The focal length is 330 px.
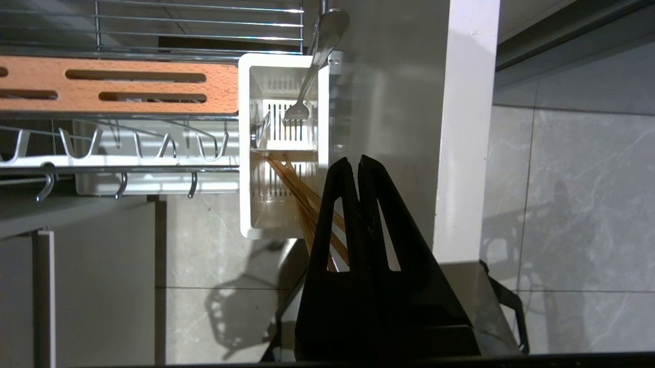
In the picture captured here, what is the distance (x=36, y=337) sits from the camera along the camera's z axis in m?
0.41

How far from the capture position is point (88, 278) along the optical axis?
52.1 cm

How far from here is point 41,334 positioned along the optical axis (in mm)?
421

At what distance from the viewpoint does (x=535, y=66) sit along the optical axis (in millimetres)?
627

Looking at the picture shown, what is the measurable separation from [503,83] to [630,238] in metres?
0.69

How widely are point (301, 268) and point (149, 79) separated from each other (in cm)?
66.0

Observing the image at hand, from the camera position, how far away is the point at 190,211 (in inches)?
33.77

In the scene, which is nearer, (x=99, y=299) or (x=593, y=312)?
(x=99, y=299)

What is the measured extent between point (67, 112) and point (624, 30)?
2.181ft

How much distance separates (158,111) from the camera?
301mm

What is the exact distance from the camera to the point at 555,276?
970 mm

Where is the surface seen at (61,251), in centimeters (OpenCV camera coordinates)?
(-37.0, 8.6, 46.4)

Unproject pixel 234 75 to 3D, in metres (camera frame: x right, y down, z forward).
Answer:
(-0.082, -0.103, 0.299)

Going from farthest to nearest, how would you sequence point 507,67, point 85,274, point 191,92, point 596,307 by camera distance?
1. point 596,307
2. point 507,67
3. point 85,274
4. point 191,92

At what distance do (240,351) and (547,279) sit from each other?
2.935 ft

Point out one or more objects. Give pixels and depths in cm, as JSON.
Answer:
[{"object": "floor tiles", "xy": [224, 307], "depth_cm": 86.7}]

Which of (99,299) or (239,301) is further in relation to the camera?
(239,301)

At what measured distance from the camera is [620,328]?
1016mm
